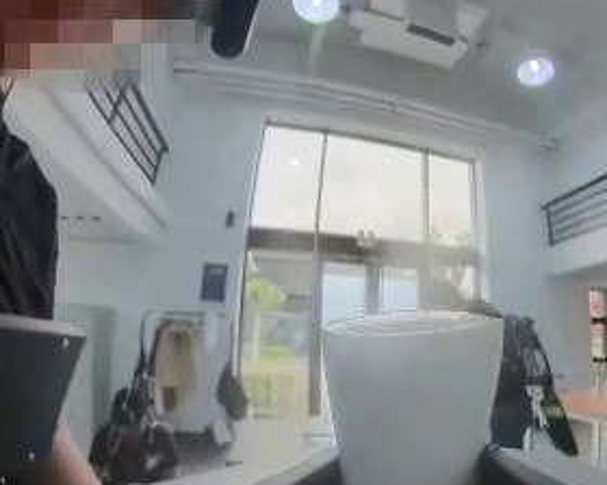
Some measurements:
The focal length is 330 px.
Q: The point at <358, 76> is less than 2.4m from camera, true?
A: no
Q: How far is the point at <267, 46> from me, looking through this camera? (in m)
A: about 5.31m
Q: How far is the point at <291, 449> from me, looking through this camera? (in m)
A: about 1.57m
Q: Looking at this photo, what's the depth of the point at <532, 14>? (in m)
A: about 3.75m
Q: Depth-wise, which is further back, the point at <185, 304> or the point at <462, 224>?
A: the point at <462, 224>
